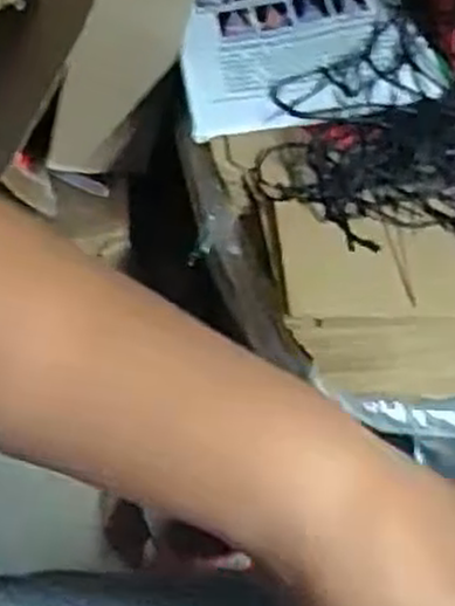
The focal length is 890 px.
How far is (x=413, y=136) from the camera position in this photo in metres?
0.506

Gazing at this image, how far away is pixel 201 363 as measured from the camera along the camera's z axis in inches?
11.43

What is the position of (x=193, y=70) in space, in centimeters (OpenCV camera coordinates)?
(-2.2, -15.1, 56.8)

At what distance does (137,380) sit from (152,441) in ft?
0.066

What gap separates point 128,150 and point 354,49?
0.184 meters

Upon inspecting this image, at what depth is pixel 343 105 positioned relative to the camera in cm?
52.8

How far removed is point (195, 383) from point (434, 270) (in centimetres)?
22.9

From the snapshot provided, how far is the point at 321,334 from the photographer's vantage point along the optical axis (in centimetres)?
45.3

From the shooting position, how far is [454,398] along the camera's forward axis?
47.0 centimetres

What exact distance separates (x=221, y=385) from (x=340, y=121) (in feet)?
0.926

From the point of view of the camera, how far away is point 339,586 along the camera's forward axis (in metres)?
0.259

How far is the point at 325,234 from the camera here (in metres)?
0.483

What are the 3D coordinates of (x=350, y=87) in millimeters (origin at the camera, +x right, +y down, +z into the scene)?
(75, -131, 534)

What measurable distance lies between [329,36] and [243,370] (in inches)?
13.74

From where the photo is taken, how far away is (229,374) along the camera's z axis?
0.287 m

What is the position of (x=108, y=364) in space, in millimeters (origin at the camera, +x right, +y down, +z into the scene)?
(-39, 20, 295)

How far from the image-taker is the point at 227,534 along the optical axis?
275mm

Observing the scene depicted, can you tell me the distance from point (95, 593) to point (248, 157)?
0.858 ft
